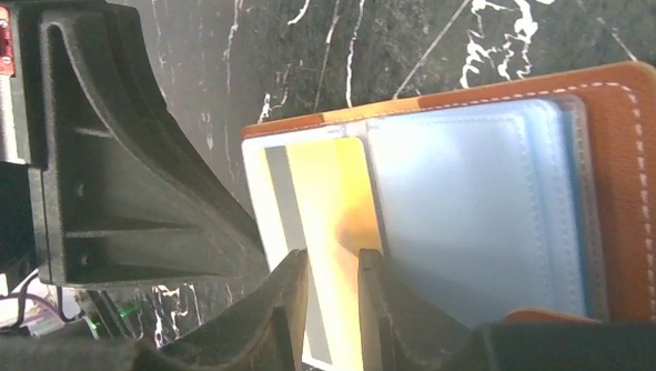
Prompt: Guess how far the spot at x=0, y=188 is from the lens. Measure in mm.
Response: 158 mm

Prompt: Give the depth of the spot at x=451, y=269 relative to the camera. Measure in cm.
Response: 12.7 cm

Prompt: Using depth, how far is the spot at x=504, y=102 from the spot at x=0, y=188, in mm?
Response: 156 mm

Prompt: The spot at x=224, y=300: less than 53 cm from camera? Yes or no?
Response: yes

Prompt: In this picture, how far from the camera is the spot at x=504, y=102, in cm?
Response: 10.2 cm

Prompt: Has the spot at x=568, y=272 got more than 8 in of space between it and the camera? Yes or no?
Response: no

